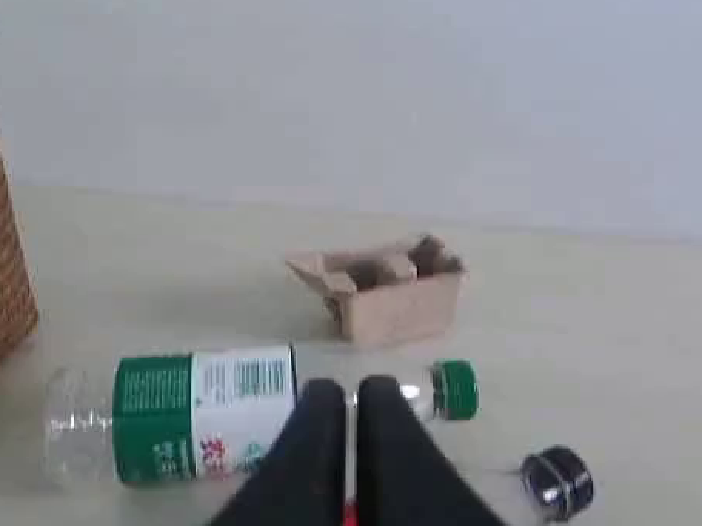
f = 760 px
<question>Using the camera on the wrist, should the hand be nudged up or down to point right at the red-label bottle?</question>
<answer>down</answer>
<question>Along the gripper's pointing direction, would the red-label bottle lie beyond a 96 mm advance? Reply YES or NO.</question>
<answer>YES</answer>
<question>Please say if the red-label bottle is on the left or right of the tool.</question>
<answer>right</answer>
